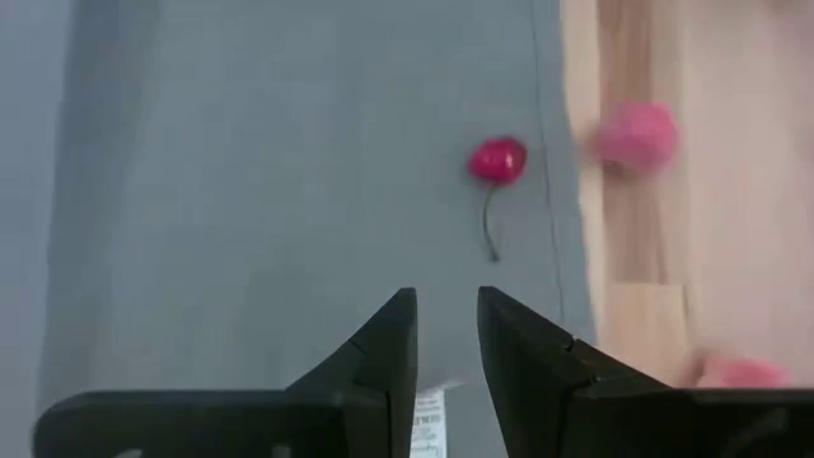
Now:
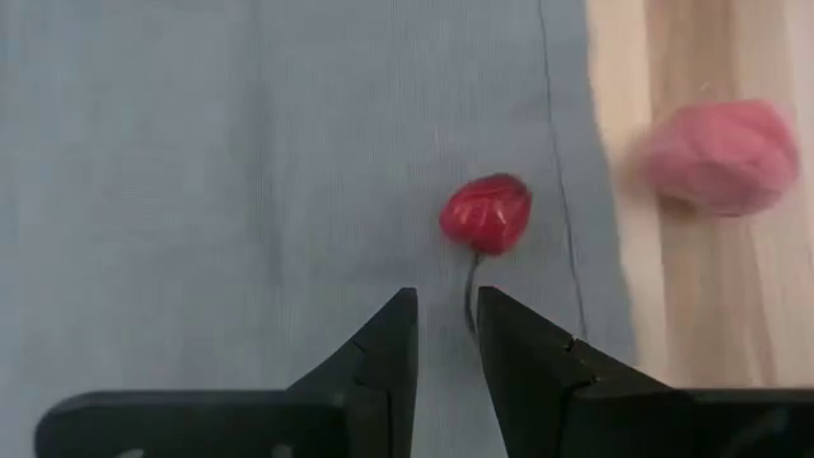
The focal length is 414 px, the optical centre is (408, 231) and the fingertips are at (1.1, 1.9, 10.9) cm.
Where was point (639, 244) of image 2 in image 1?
[589, 191]
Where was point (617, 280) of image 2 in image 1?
[576, 212]
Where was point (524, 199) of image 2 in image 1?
[522, 152]
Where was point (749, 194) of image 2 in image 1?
[655, 157]
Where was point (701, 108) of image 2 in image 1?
[629, 106]
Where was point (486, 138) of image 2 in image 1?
[497, 114]
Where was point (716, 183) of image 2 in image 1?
[636, 152]
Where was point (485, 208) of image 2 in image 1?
[500, 153]
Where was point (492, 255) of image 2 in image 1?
[503, 185]
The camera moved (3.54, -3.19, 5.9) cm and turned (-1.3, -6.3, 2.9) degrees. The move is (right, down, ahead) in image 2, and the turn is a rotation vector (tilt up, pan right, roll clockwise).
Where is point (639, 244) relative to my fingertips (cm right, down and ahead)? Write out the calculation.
In image 1: (589, 191)
Lens distortion: small
With the camera's turn undone = (589, 191) rotated by (1.3, 6.3, -2.9) degrees = (644, 168)
Shift in y = 168 - 244 = -76 px
Pixels from centre = 168 - 231 = -63 px
Depth = (focal length · move down - pixels from centre · move ahead) / shift = (414 · (-3.19) - (-63) · 5.9) / (-76) = (-1320.66 - (-371.7)) / (-76) = -948.96 / (-76) = 12.5 cm
Right of the camera = (x - centre x) · depth / focal length = (639 - 408) · 12.5 / 414 = 7.0 cm
Down from the camera = (y - centre y) · depth / focal length = (244 - 231) · 12.5 / 414 = 0.4 cm
Offset = (right, down, depth) - fingertips = (7.0, 0.4, 12.5) - (1.1, 1.9, 10.9) = (5.9, -1.5, 1.6) cm
Would the fingertips close on that exact spot? no
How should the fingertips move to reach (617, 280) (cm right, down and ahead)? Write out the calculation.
In image 1: (576, 212)
Lens distortion: small
With the camera's turn undone = (576, 212) rotated by (1.3, 6.3, -2.9) degrees = (631, 191)
Shift in y = 191 - 280 = -89 px
Pixels from centre = 191 - 231 = -40 px
Depth = (focal length · move down - pixels from centre · move ahead) / shift = (414 · (-3.19) - (-40) · 5.9) / (-89) = (-1320.66 - (-236)) / (-89) = -1084.66 / (-89) = 12.2 cm
Right of the camera = (x - centre x) · depth / focal length = (617 - 408) · 12.2 / 414 = 6.2 cm
Down from the camera = (y - centre y) · depth / focal length = (280 - 231) · 12.2 / 414 = 1.4 cm
Offset = (right, down, depth) - fingertips = (6.2, 1.4, 12.2) - (1.1, 1.9, 10.9) = (5.1, -0.5, 1.3) cm
Would the fingertips close on that exact spot? no
